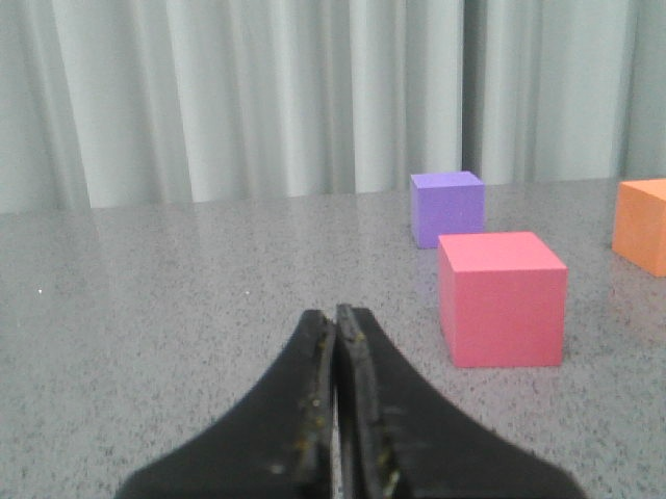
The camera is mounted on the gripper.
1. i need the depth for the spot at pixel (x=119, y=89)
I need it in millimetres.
Its depth is about 697 mm.
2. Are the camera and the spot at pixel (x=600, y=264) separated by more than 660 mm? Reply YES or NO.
NO
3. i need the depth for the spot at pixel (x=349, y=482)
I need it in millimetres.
It's 94 mm away.
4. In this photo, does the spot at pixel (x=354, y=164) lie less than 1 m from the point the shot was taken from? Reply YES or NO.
YES
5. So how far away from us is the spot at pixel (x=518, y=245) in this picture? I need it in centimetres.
31 cm from the camera.
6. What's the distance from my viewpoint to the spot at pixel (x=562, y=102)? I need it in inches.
Looks like 28 in.
